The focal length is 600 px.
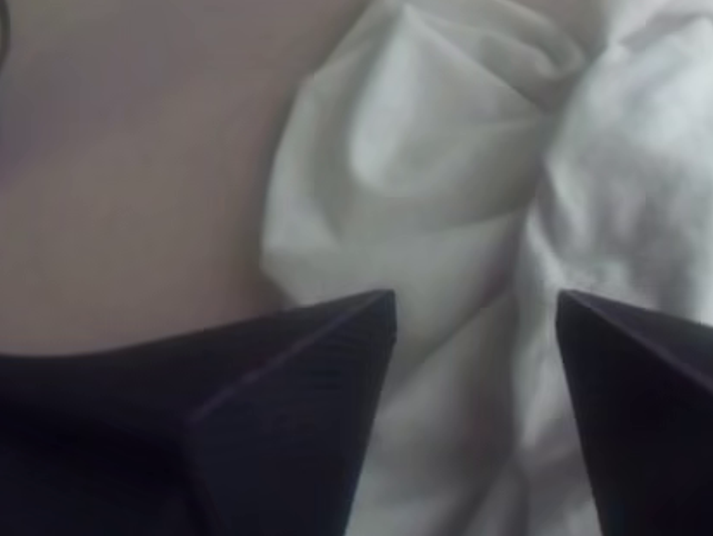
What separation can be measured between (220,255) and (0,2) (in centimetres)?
30.1

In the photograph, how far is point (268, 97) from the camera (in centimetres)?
25.6

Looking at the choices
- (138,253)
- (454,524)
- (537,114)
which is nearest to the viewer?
(454,524)

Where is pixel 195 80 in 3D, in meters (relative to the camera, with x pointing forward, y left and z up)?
(0.270, 0.080, 0.086)

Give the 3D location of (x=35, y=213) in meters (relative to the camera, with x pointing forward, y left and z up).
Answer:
(0.264, 0.161, 0.018)

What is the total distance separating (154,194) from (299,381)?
0.664ft

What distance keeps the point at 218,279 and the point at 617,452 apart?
17.8 cm

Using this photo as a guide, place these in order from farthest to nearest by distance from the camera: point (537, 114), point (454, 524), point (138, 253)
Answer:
point (138, 253) > point (537, 114) > point (454, 524)

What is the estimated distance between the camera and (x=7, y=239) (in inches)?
10.34

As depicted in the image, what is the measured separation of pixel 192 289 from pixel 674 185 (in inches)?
6.95

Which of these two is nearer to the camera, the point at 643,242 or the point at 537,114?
the point at 643,242

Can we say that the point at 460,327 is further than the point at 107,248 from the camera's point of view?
No

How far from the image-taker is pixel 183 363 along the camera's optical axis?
61 mm

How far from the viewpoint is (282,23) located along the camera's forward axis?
0.893ft

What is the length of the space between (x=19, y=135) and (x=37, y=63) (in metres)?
0.054

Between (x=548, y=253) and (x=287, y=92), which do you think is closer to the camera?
(x=548, y=253)

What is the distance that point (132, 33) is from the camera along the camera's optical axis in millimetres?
296

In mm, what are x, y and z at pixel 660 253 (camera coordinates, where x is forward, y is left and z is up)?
(145, -81, 2)

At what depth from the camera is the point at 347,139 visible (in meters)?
0.231

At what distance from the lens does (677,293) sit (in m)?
0.139

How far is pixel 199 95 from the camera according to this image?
266 millimetres

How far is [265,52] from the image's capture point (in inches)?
10.52

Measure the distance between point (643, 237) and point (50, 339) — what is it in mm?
234
